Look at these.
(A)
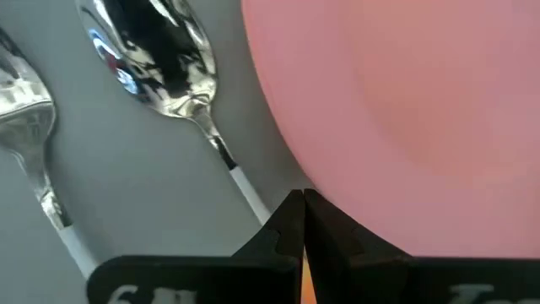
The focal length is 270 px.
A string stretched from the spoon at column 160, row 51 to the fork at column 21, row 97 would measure 0.05 m.
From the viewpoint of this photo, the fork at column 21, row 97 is 0.09 m away.
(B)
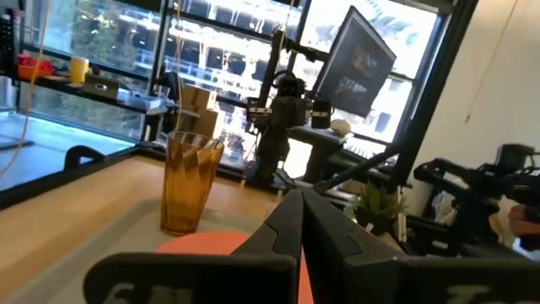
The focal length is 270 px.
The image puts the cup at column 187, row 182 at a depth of 0.43 m.
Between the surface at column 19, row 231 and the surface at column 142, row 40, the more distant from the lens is the surface at column 142, row 40.
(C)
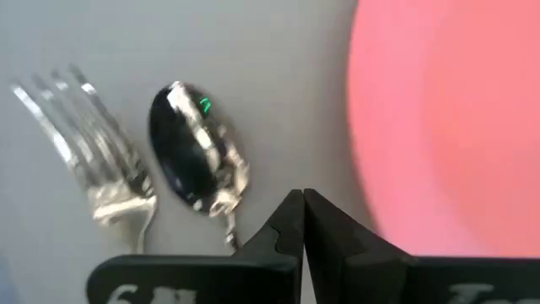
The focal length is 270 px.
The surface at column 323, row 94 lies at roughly 0.12 m from the camera.
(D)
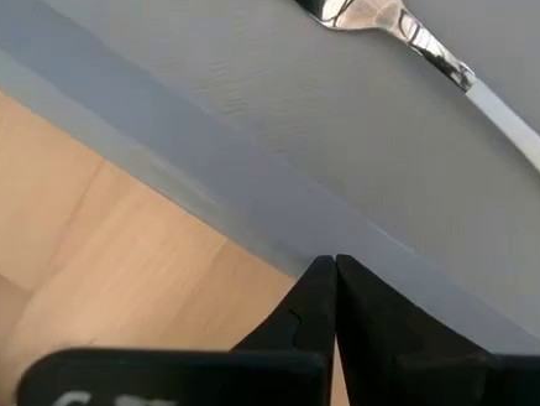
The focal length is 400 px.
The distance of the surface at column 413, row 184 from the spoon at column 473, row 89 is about 0.03 m.
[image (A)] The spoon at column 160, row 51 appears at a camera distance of 0.10 m.
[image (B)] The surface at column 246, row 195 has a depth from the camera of 0.70 m.
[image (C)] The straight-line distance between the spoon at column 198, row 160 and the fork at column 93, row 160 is 0.05 m.
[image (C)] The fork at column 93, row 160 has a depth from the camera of 0.11 m.
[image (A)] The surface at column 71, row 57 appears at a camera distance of 0.09 m.
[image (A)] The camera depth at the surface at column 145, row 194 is 0.11 m.
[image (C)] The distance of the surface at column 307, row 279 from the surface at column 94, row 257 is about 0.09 m.
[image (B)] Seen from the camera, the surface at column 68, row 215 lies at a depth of 0.42 m.
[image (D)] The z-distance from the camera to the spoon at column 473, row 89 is 0.11 m.
